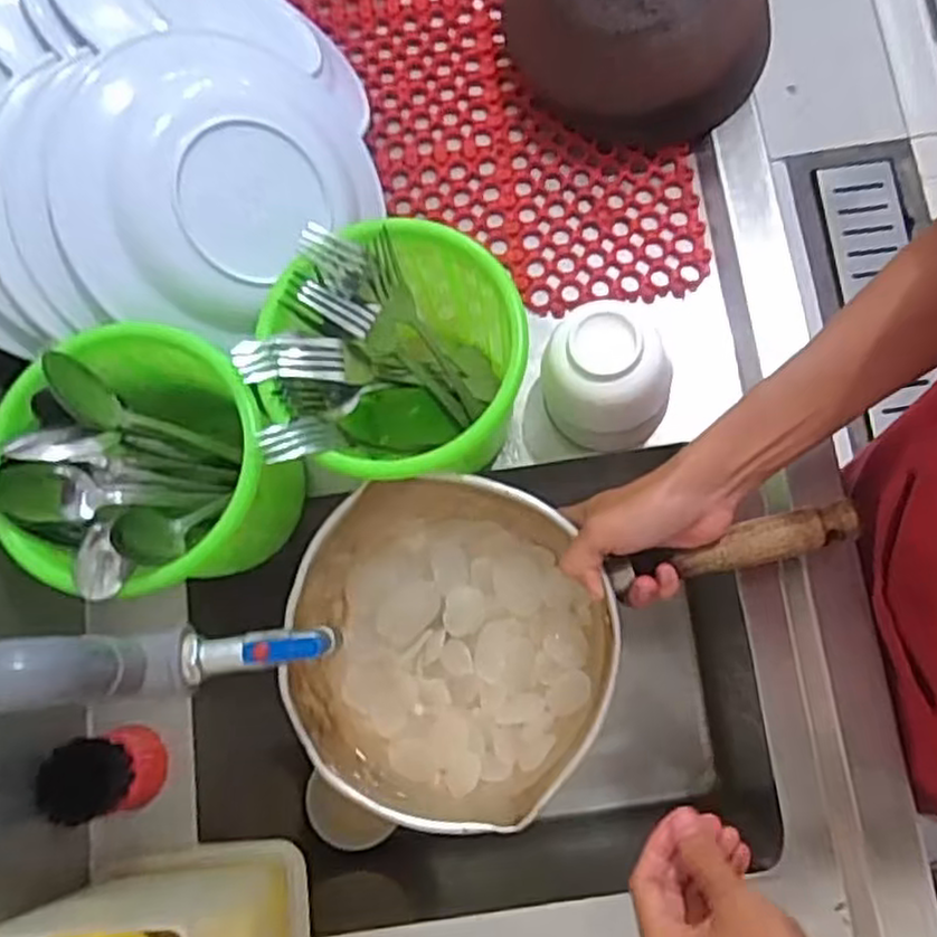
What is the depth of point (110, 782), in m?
0.492
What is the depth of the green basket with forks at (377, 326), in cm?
53.2
